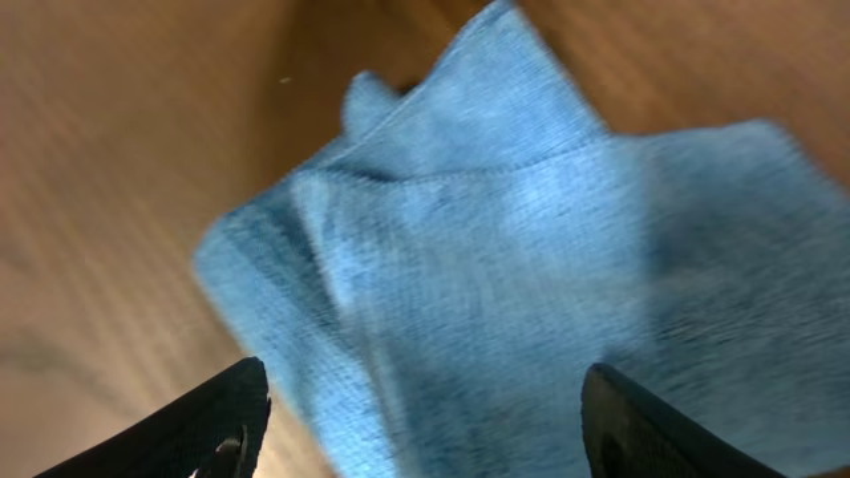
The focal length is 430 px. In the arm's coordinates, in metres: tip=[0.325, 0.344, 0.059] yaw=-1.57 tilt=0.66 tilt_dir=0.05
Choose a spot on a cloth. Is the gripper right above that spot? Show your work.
Cloth: at (497, 246)
Spot straight below the gripper: (423, 385)
Offset right in the image ≈ 0.020 m
Offset up in the image ≈ 0.038 m
Image right, in the arm's axes = (cos(yaw), sin(yaw)) = (cos(-1.57), sin(-1.57)) = (0.001, -1.000)
Image up, in the arm's axes = (-sin(yaw), cos(yaw)) = (1.000, 0.001)
Move = offset right × image right + offset up × image up = 0.020 × (0.001, -1.000) + 0.038 × (1.000, 0.001) = (0.038, -0.020) m
Target = tip + move = (0.325, 0.344) + (0.038, -0.020) = (0.363, 0.324) m
Length of the move = √(0.038² + (-0.020)²) = 0.043 m
Lined up (within 0.02 m)? 0.043 ≥ 0.02, so no
